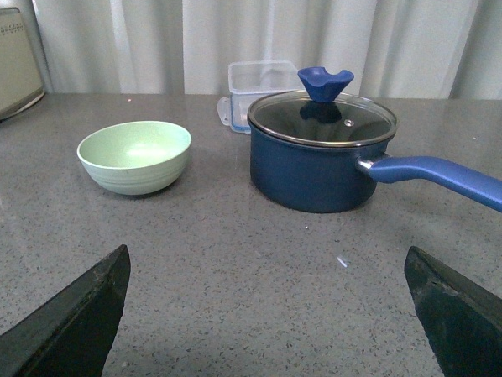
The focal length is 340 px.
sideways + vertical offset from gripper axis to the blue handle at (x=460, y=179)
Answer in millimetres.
166 mm to the right, 58 mm down
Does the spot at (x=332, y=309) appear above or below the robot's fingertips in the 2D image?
below
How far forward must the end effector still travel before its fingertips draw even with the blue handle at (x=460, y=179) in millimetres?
146 mm
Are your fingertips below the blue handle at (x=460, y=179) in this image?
yes
